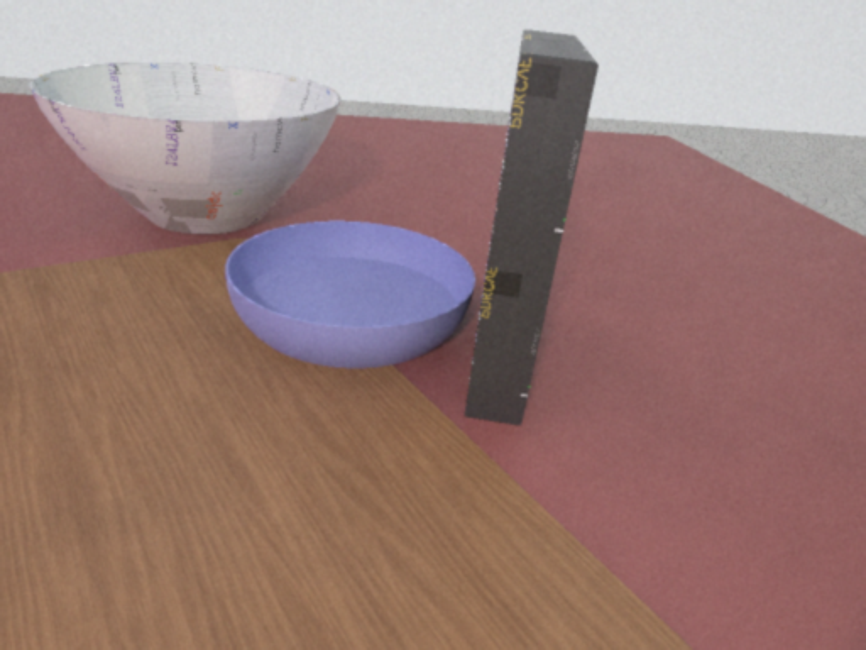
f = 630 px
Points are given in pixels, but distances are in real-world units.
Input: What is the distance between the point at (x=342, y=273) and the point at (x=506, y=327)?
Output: 14.1 cm.
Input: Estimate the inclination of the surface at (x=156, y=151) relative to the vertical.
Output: 25 degrees.
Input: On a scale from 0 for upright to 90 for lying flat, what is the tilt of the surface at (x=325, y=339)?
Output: 7 degrees.
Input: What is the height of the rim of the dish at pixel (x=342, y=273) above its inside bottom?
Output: 2.0 cm.
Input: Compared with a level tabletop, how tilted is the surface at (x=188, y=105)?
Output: 61 degrees.
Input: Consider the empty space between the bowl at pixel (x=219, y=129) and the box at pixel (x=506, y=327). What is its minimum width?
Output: 11.9 cm.
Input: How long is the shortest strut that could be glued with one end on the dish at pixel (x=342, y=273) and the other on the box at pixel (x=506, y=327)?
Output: 0.4 cm.
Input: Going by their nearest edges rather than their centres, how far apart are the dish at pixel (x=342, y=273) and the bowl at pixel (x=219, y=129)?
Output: 3.6 cm.
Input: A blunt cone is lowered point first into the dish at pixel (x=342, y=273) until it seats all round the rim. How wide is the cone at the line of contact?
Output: 12.1 cm.
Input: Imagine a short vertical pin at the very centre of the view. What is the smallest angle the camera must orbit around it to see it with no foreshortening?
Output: 30 degrees.
